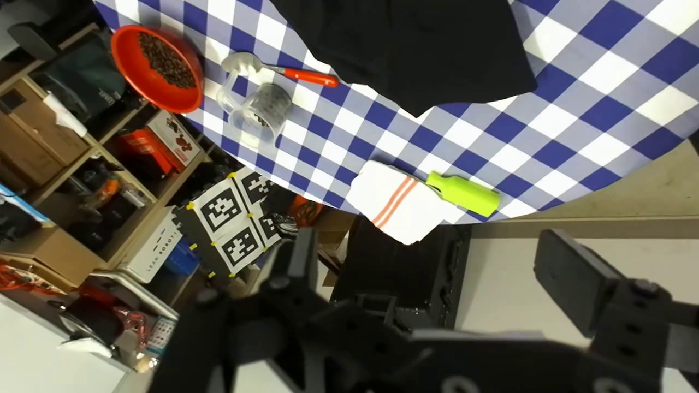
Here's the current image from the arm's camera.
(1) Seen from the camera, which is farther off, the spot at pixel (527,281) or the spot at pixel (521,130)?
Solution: The spot at pixel (527,281)
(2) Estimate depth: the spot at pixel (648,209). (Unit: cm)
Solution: ~154 cm
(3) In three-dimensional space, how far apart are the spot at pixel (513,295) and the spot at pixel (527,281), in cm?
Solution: ~8 cm
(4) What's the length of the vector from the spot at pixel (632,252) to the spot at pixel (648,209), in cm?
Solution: ~19 cm
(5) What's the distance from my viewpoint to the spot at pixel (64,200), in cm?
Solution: ~162 cm
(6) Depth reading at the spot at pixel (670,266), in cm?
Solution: ~140 cm
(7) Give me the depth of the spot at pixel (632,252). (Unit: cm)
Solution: ~149 cm
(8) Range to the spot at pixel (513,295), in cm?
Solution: ~155 cm
